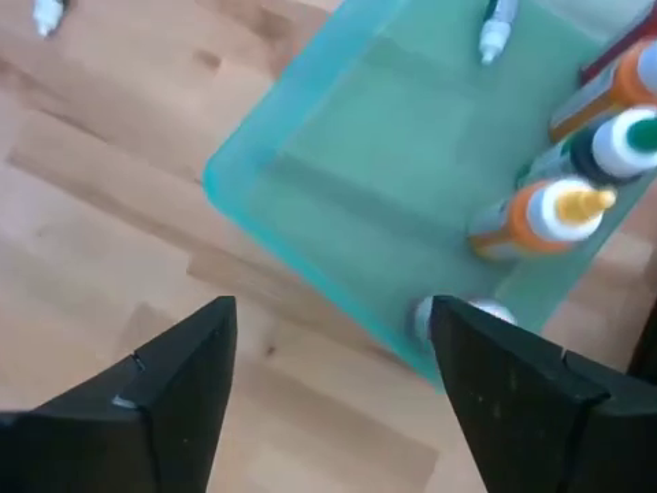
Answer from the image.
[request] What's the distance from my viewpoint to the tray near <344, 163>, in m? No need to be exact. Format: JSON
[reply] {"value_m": 0.30}
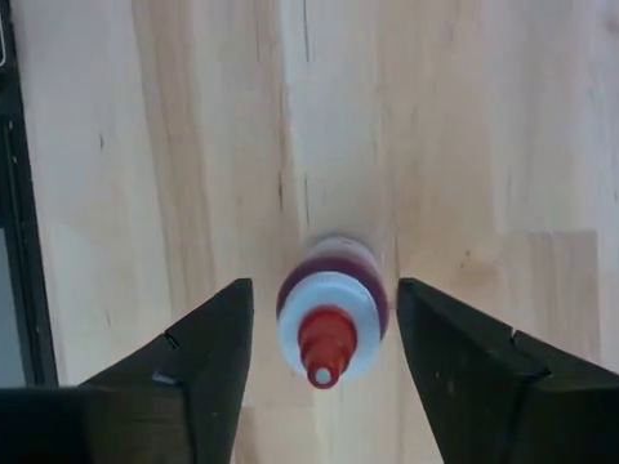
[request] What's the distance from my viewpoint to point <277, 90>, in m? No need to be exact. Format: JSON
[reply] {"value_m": 0.20}
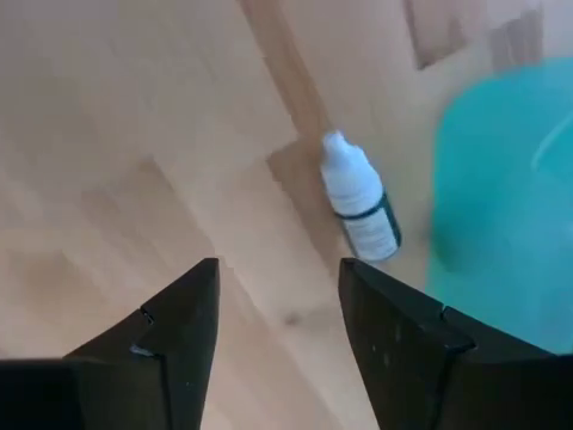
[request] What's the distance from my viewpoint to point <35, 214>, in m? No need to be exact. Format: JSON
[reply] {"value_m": 0.12}
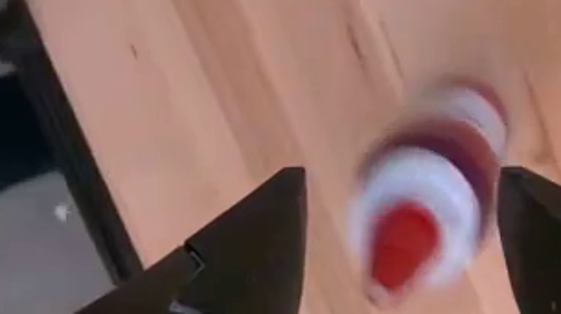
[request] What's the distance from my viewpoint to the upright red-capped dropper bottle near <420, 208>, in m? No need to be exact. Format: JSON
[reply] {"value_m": 0.12}
